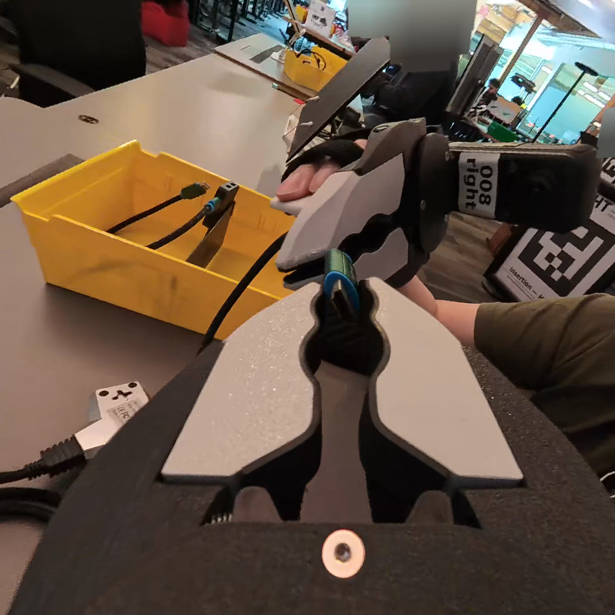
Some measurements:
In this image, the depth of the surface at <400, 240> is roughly 19.7cm.
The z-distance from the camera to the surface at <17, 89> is 213.3cm.
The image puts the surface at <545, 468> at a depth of 6.0cm.
